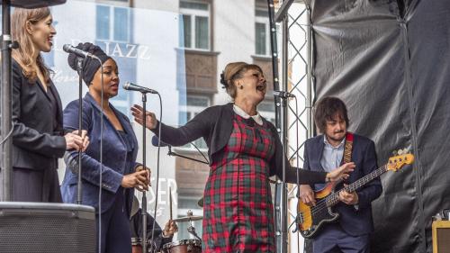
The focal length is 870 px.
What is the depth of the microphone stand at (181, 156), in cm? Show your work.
Edge pixels: (168, 149), (206, 158)
True size across the view: about 31.7 cm
Size in the image = sqrt((206 - 168)^2 + (158 - 149)^2) = 39 px
Distance = focal length * true size / size in the image = 870 * 31.7 / 39 = 707.2 cm
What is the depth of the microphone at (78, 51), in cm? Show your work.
Edge pixels: (63, 45), (99, 60)
True size across the view: about 22.6 cm
Size in the image = sqrt((99 - 63)^2 + (60 - 45)^2) = 39 px
Distance = focal length * true size / size in the image = 870 * 22.6 / 39 = 504.2 cm
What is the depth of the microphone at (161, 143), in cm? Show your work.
Edge pixels: (153, 135), (168, 146)
True size across the view: about 11.1 cm
Size in the image = sqrt((168 - 153)^2 + (146 - 135)^2) = 19 px
Distance = focal length * true size / size in the image = 870 * 11.1 / 19 = 508.3 cm
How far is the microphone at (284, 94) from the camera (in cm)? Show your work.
Edge pixels: (273, 92), (295, 96)
True size across the view: about 15.0 cm
Size in the image = sqrt((295 - 273)^2 + (96 - 92)^2) = 22 px
Distance = focal length * true size / size in the image = 870 * 15.0 / 22 = 593.2 cm
